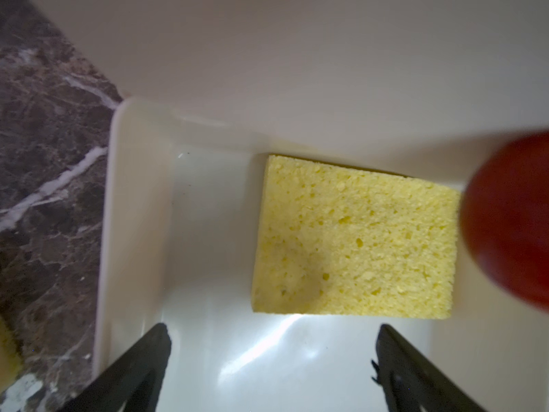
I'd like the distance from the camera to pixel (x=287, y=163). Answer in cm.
~12.1 cm.

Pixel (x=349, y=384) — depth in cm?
~15.1 cm.

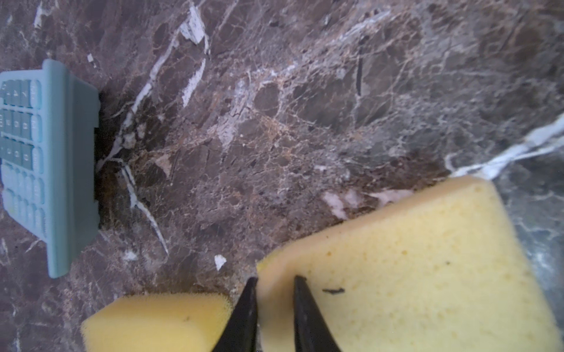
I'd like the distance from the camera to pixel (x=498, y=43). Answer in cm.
~8.3 cm.

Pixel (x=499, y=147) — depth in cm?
~8.6 cm.

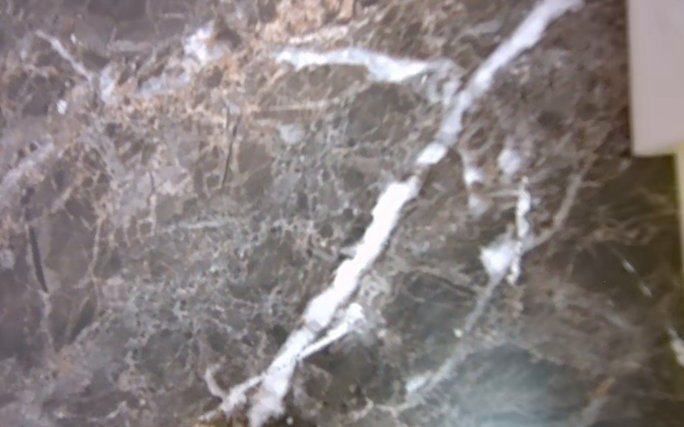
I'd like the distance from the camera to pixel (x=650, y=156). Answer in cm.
~10.5 cm.

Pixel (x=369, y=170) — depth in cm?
~10.5 cm.

